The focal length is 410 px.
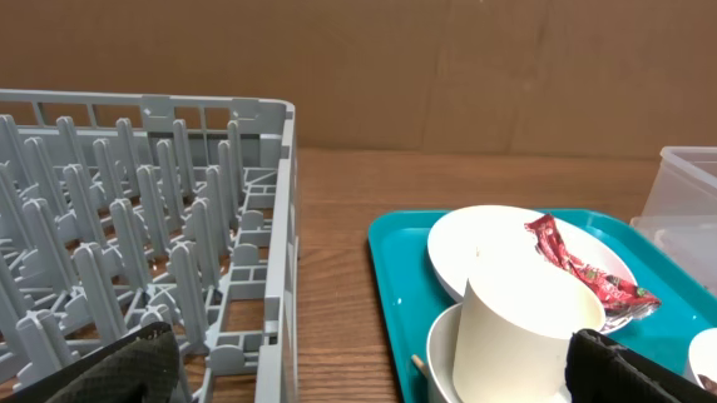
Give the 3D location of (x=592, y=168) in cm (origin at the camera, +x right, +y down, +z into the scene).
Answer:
(37.0, -5.3, 62.6)

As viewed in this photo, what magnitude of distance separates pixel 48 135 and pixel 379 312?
391 mm

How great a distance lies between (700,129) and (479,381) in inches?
27.17

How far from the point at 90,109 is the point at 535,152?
610 mm

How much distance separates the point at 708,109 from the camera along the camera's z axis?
63.2 centimetres

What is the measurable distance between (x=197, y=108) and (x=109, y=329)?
280mm

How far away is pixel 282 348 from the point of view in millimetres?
182

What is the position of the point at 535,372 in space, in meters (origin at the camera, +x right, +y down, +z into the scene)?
(0.093, 0.089, 0.208)

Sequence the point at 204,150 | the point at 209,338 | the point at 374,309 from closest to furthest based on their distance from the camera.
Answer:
the point at 209,338 → the point at 374,309 → the point at 204,150

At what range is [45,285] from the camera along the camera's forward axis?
312 millimetres

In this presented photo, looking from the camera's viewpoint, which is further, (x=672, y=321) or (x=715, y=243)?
(x=715, y=243)

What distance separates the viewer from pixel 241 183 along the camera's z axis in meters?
0.437

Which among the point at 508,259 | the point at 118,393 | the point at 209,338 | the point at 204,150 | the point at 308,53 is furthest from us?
the point at 308,53

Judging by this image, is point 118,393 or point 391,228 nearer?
point 118,393

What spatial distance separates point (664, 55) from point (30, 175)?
822mm

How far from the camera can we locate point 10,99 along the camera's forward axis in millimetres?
430

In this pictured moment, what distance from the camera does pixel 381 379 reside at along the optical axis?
277mm

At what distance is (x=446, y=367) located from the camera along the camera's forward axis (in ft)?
0.857

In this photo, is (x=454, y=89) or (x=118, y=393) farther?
(x=454, y=89)

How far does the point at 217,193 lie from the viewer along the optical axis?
13.33 inches

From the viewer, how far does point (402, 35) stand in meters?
0.539

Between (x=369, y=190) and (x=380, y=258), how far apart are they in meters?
0.148

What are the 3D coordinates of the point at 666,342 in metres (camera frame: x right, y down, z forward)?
(0.252, 0.115, 0.320)
